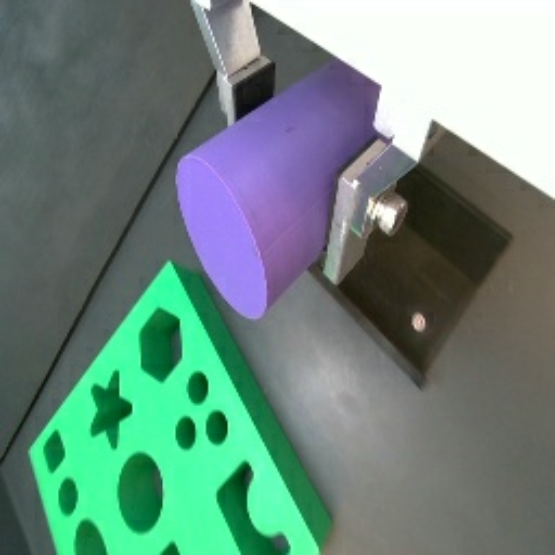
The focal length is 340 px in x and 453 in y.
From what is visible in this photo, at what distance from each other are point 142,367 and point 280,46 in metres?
0.295

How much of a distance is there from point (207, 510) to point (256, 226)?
9.35 inches

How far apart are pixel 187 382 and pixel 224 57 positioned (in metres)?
0.224

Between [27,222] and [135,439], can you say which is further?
[27,222]

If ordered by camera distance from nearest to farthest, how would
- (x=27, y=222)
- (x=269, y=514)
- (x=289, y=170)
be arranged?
(x=289, y=170), (x=269, y=514), (x=27, y=222)

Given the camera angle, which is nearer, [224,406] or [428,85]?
[428,85]

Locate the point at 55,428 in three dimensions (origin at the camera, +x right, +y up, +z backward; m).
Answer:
(-0.228, -0.118, -0.355)

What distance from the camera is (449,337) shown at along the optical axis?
279 mm

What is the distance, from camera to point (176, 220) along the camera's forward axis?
0.394m

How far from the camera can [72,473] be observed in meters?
0.338

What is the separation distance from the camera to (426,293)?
0.928 ft

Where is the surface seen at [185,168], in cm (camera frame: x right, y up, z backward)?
(-3.3, 3.2, -12.9)

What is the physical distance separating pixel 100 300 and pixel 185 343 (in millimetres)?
174

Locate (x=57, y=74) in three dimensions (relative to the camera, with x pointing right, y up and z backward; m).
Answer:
(-0.222, 0.160, -0.350)

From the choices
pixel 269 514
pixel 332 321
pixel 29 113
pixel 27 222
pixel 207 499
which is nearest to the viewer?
pixel 269 514

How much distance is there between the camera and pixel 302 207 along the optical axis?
12.1 centimetres

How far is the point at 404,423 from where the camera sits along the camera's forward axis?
28.3 centimetres

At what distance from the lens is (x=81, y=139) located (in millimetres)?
373

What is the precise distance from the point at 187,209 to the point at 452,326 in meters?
0.229

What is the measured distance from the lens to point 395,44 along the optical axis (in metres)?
0.069

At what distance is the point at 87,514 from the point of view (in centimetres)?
32.5

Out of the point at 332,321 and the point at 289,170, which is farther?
the point at 332,321

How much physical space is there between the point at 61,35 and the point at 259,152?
0.341 metres
